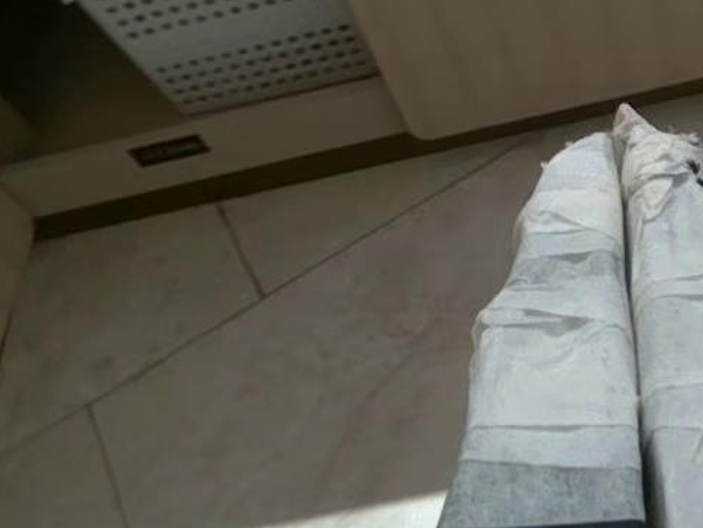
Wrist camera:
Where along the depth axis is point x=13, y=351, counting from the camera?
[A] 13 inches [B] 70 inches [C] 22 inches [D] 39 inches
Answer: D
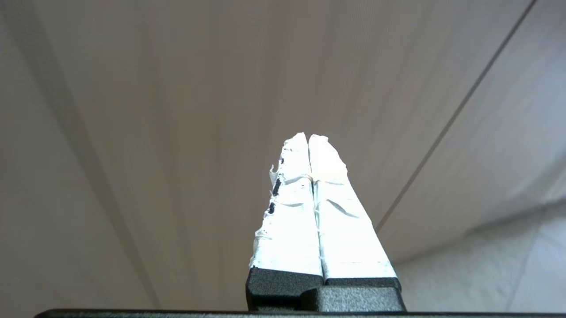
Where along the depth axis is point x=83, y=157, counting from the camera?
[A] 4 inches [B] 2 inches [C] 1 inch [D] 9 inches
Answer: D
